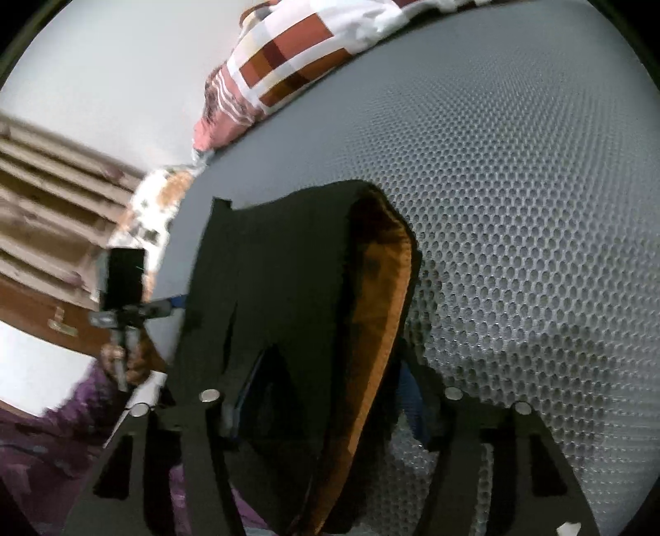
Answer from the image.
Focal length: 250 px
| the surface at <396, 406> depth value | 4.7 in |
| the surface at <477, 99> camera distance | 4.8 in |
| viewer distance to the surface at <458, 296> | 4.5 in |
